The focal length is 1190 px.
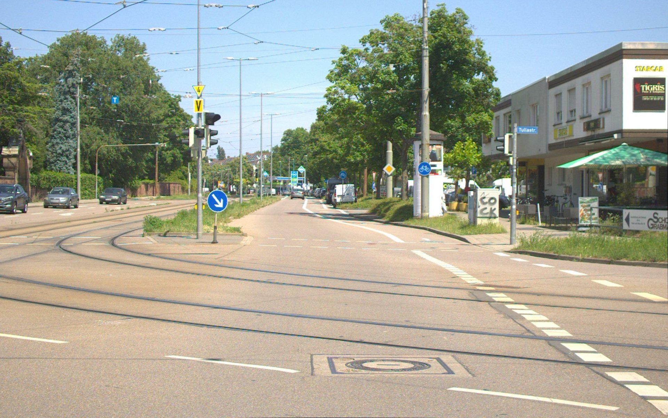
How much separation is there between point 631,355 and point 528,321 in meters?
2.68

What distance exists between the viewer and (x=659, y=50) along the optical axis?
1778 inches

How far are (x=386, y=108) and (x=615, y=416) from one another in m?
53.4

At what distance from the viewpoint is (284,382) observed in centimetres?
880

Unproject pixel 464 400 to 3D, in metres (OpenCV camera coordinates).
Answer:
(0.92, 1.34, 8.22)

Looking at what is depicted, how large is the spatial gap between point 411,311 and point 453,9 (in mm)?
46070

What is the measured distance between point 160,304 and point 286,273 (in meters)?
6.06

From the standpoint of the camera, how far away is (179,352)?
10.5 meters

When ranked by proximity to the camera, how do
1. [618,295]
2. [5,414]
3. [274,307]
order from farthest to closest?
1. [618,295]
2. [274,307]
3. [5,414]

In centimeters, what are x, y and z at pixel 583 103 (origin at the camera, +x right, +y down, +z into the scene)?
(1150, -457, 5436)

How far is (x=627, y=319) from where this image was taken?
13936 mm

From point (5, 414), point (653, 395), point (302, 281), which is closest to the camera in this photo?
point (5, 414)

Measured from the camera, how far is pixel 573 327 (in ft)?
42.6

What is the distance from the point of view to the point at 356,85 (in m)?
65.1

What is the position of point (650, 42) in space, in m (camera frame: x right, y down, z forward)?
(12.08, -6.09, 45.12)

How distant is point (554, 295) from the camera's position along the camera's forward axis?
1711 cm

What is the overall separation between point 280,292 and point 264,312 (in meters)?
2.78

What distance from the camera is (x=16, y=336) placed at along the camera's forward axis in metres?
11.4

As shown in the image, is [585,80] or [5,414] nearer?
[5,414]

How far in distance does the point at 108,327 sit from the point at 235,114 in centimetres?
2253

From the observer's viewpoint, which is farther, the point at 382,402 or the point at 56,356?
the point at 56,356

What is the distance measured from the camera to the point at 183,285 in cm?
1798

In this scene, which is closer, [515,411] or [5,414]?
[5,414]
